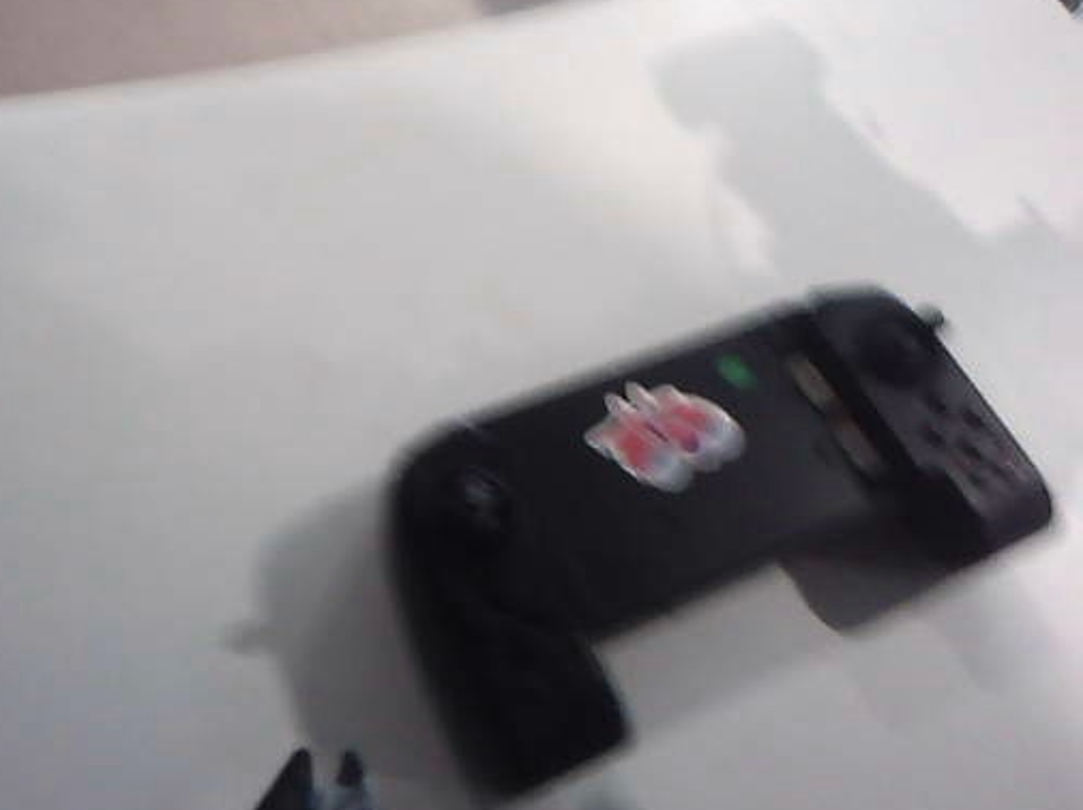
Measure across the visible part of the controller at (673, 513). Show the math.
Physical span ≈ 21.3 cm
Opposite edges: (416, 646), (960, 366)
Span in the image = sqrt((960 - 416)^2 + (646 - 366)^2) = 612 px
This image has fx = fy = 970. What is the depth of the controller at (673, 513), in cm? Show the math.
Distance = focal length * physical span / span in the image = 970 * 21.3 / 612 = 33.8 cm
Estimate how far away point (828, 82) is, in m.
0.456
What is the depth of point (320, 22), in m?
1.399
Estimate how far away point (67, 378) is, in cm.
33.5
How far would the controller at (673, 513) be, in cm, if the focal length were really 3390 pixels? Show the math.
Distance = focal length * physical span / span in the image = 3390 * 21.3 / 612 = 118.0 cm
